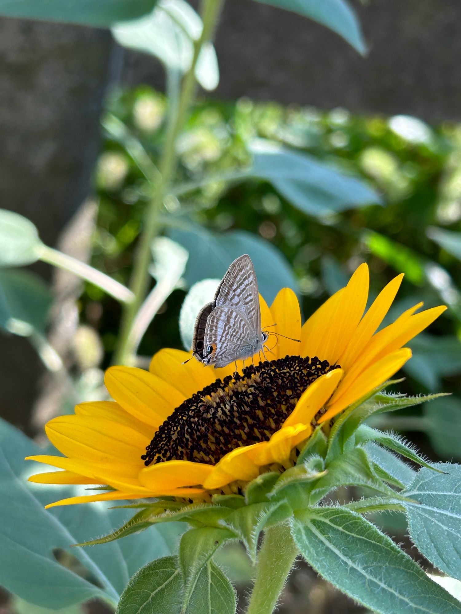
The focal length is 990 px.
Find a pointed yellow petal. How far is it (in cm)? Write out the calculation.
Location: (98, 471)
Endpoints: (27, 456), (146, 488)
Size in pixels = √((146 − 27)² + (488 − 456)²) = 123 px
Actual size ≈ 2.9 cm
Distance = focal length × actual size ÷ size in pixels = 990 × 2.9 ÷ 123 = 23.3 cm
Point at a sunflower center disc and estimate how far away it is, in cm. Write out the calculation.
Location: (234, 411)
Endpoints: (142, 459), (327, 361)
Size in pixels = √((327 − 142)² + (459 − 361)²) = 209 px
Actual size ≈ 5.5 cm
Distance = focal length × actual size ÷ size in pixels = 990 × 5.5 ÷ 209 = 26.1 cm
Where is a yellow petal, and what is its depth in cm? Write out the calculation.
Location: (126, 495)
Endpoints: (45, 506), (204, 490)
Size in pixels = √((204 − 45)² + (506 − 490)²) = 160 px
Actual size ≈ 3.6 cm
Distance = focal length × actual size ÷ size in pixels = 990 × 3.6 ÷ 160 = 22.3 cm
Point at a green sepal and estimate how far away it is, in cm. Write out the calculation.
Location: (161, 515)
Endpoints: (75, 544), (229, 508)
Size in pixels = √((229 − 75)² + (544 − 508)²) = 158 px
Actual size ≈ 3.5 cm
Distance = focal length × actual size ÷ size in pixels = 990 × 3.5 ÷ 158 = 21.9 cm
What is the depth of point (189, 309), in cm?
28.5
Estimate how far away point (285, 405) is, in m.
0.259
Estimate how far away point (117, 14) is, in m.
0.319
